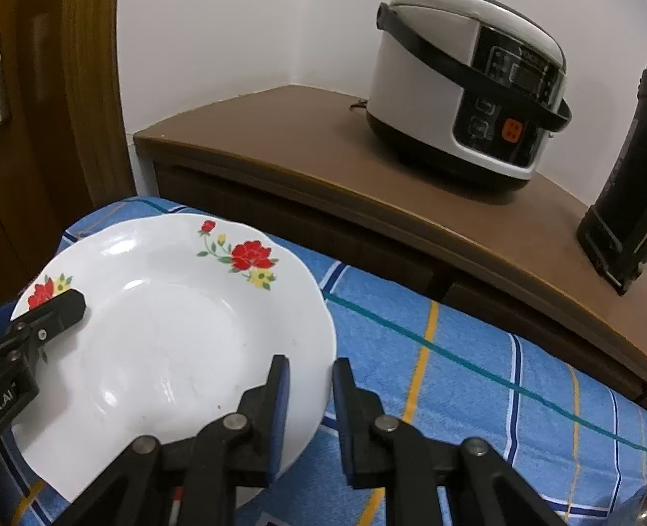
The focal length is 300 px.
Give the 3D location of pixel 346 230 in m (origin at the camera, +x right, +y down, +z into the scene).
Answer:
(0.020, -0.029, 0.260)

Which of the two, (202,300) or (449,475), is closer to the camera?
(449,475)

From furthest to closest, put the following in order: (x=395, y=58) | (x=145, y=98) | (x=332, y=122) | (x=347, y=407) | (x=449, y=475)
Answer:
1. (x=332, y=122)
2. (x=145, y=98)
3. (x=395, y=58)
4. (x=347, y=407)
5. (x=449, y=475)

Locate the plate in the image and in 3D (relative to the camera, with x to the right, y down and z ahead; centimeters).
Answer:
(170,328), at (-8.6, 3.6, 14.9)

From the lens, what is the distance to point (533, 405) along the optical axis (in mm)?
161

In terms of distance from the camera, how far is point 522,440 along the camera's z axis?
0.141m

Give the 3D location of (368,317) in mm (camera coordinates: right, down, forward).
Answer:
(31, 37, 198)

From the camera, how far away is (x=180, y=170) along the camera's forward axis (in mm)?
299

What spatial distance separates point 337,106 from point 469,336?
0.414m

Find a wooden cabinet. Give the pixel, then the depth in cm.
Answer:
(316,162), 26.2 cm

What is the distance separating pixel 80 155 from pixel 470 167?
396mm

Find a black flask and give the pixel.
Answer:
(642, 167)

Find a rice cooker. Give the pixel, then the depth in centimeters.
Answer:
(467,84), 19.4 centimeters

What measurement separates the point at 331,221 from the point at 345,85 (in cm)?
43.6

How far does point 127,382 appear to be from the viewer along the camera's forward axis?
0.403 ft

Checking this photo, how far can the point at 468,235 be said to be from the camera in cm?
21.7

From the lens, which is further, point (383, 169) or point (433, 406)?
point (383, 169)

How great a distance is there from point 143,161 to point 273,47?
335mm

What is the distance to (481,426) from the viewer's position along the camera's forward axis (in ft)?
0.485

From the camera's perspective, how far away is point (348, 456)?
68mm

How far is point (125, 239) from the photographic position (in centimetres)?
16.2
